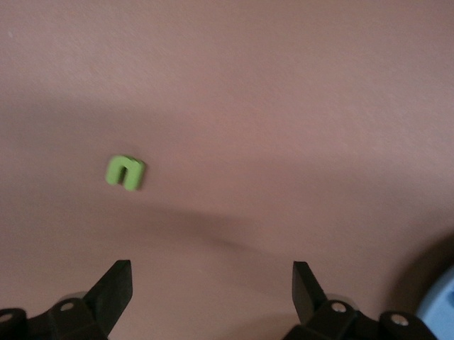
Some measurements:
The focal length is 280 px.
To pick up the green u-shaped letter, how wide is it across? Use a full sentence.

Measured across, the green u-shaped letter comes to 27 mm.

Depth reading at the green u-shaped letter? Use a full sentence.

Measured from the camera, the green u-shaped letter is 214 mm away.

